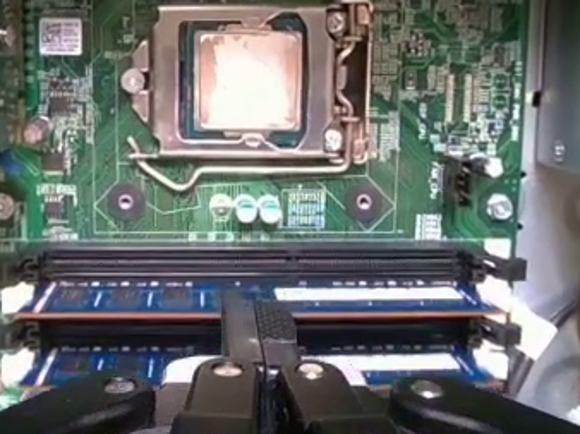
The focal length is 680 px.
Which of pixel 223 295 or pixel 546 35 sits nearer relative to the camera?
pixel 223 295

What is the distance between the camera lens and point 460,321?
21.8 cm

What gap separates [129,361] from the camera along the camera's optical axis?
19.7cm

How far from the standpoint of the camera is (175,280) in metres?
0.209

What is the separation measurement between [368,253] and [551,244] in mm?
68

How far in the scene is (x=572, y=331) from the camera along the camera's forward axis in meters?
0.251

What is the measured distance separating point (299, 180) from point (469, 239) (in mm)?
58

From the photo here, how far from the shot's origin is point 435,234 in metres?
0.227

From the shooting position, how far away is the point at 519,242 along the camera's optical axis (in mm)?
241

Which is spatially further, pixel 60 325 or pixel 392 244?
pixel 392 244

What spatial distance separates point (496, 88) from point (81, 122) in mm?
131

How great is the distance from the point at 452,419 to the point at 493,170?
0.117 meters

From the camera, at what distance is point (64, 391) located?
111 mm

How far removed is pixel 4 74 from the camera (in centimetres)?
17.5

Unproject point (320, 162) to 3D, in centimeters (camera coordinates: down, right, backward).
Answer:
(-1.7, 0.9, -21.5)

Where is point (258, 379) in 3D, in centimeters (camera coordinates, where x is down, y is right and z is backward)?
(2.9, -0.6, -12.6)

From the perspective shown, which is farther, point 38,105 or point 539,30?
point 539,30
